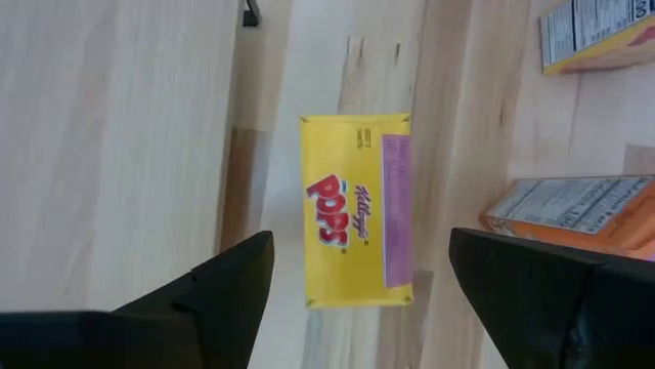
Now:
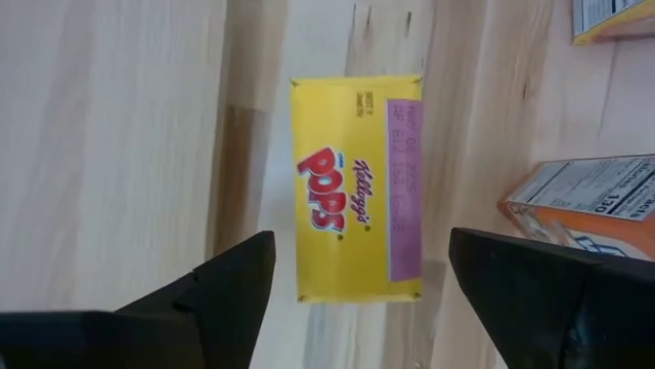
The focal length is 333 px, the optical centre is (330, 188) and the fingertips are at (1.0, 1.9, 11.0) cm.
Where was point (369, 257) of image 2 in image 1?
[368, 267]
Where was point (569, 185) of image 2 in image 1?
[540, 202]
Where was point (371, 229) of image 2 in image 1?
[369, 243]
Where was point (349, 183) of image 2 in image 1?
[351, 205]
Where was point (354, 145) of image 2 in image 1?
[355, 172]
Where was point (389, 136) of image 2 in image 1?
[384, 166]
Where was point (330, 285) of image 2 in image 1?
[334, 291]
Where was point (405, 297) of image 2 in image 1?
[399, 301]
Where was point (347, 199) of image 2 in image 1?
[349, 218]
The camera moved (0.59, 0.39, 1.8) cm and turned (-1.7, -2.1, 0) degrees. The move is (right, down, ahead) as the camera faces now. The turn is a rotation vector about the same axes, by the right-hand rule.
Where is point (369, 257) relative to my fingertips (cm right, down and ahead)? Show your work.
Same point in image 1: (368, 267)
Lens distortion: small
Corrected for the turn = (368, 267) rotated by (1.7, 2.1, 0) degrees = (380, 257)
Shift in x = 380 − 369 = 11 px
Pixels from centre = 380 − 330 = 50 px
Depth = (focal length × move right − pixels from centre × move ahead) ÷ shift = (333 × 0.59 − 50 × 1.8) ÷ 11 = (196.47 − 90) ÷ 11 = 106.47 ÷ 11 = 9.7 cm
Right of the camera = (x − centre x) × depth ÷ focal length = (369 − 330) × 9.7 ÷ 333 = 1.1 cm
Down from the camera = (y − centre y) × depth ÷ focal length = (257 − 188) × 9.7 ÷ 333 = 2.0 cm
Offset = (right, down, depth) − fingertips = (1.1, 2.0, 9.7) − (1.0, 1.9, 11.0) = (0.1, 0.1, -1.3) cm
Between the fingers? yes
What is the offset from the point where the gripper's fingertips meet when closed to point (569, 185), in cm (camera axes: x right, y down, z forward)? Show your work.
Same point in image 1: (540, 202)
Lens distortion: small
Corrected for the turn = (540, 202) rotated by (1.7, 2.1, 0) degrees = (557, 192)
Shift in x = 557 − 569 = -12 px
Pixels from centre = 557 − 330 = 227 px
Depth = (focal length × move right − pixels from centre × move ahead) ÷ shift = (333 × 0.59 − 227 × 1.8) ÷ (-12) = (196.47 − 408.6) ÷ (-12) = -212.13 ÷ (-12) = 17.7 cm
Right of the camera ≈ 12.9 cm
Down from the camera ≈ -0.2 cm
Offset = (right, down, depth) − fingertips = (12.9, -0.2, 17.7) − (1.0, 1.9, 11.0) = (11.9, -2.1, 6.7) cm
Between the fingers? no
